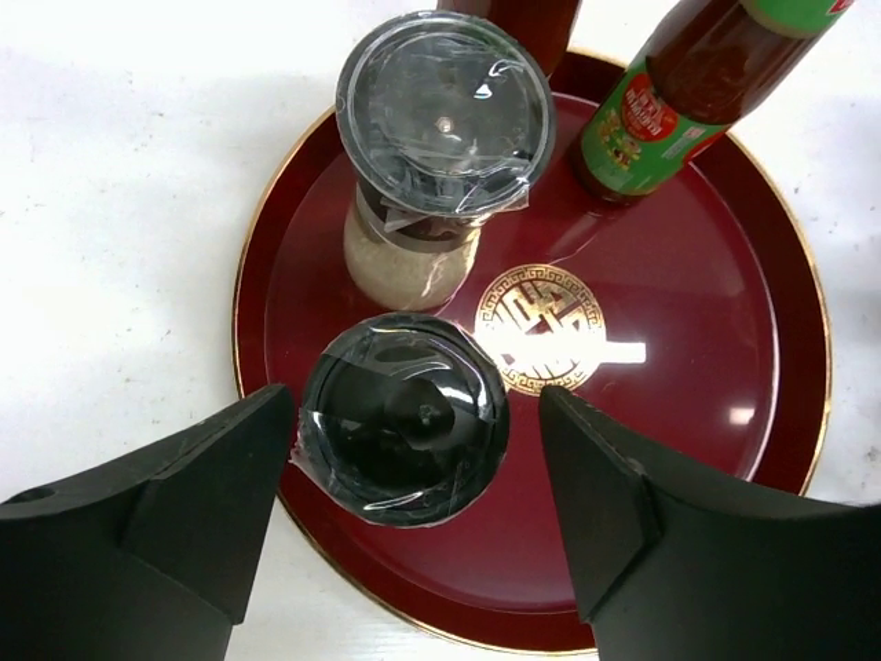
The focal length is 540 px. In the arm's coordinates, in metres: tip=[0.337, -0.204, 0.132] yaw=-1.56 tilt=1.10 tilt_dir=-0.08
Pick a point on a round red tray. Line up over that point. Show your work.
Round red tray: at (686, 289)
Where the gripper would land: (412, 398)
Offset right in the image ≈ 0.170 m
Offset up in the image ≈ 0.073 m
Image right, in the arm's axes = (cos(yaw), sin(yaw)) = (cos(-1.56), sin(-1.56)) = (0.011, -1.000)
Image up, in the arm's axes = (-sin(yaw), cos(yaw)) = (1.000, 0.011)
Move = offset right × image right + offset up × image up = 0.170 × (0.011, -1.000) + 0.073 × (1.000, 0.011) = (0.075, -0.169) m
Target = tip + move = (0.337, -0.204) + (0.075, -0.169) = (0.412, -0.373) m
Distance to move = √(0.075² + (-0.169)²) = 0.185 m
Lined up before the move (within 0.02 m)? 0.185 ≥ 0.02, so no
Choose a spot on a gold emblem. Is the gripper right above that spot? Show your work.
Gold emblem: at (540, 324)
Where the gripper would land: (412, 398)
Offset right in the image ≈ 0.084 m
Offset up in the image ≈ 0.051 m
Image right, in the arm's axes = (cos(yaw), sin(yaw)) = (cos(-1.56), sin(-1.56)) = (0.011, -1.000)
Image up, in the arm's axes = (-sin(yaw), cos(yaw)) = (1.000, 0.011)
Move = offset right × image right + offset up × image up = 0.084 × (0.011, -1.000) + 0.051 × (1.000, 0.011) = (0.052, -0.083) m
Target = tip + move = (0.337, -0.204) + (0.052, -0.083) = (0.389, -0.287) m
Distance to move = √(0.052² + (-0.083)²) = 0.098 m
Lined up (within 0.02 m)? 0.098 ≥ 0.02, so no
